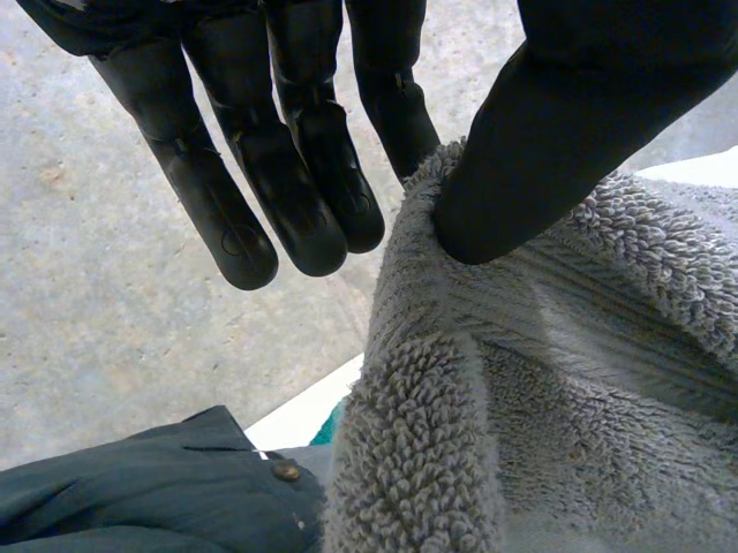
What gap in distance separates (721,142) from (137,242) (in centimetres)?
120.0

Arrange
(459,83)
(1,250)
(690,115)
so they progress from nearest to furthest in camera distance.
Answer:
(1,250) < (459,83) < (690,115)

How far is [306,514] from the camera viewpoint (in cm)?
25.4

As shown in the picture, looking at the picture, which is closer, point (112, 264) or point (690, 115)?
point (112, 264)

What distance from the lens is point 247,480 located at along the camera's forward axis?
0.27 metres

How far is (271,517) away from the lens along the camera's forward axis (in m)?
0.25

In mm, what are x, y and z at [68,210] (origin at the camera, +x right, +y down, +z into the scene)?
(-369, -86, 549)

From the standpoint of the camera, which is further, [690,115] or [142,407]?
[690,115]

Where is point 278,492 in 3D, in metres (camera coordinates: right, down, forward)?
(-0.054, 0.124, 0.263)

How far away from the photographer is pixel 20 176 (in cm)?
52.9

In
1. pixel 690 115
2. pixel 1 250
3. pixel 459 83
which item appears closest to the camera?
pixel 1 250

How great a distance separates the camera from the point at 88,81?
55.2cm

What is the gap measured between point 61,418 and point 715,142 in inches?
52.19

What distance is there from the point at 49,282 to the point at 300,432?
355mm

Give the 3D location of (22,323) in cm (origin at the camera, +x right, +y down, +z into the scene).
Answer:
(-41.6, 5.1, 53.6)

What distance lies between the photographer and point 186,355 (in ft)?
1.99

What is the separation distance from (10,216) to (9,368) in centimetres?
18.1

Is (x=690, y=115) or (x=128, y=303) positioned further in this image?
(x=690, y=115)

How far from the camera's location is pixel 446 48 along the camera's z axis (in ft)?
2.42

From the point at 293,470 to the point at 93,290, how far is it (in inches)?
16.34

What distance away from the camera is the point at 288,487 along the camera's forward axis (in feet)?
0.89

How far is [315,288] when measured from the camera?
26.38 inches

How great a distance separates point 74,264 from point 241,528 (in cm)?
45.9
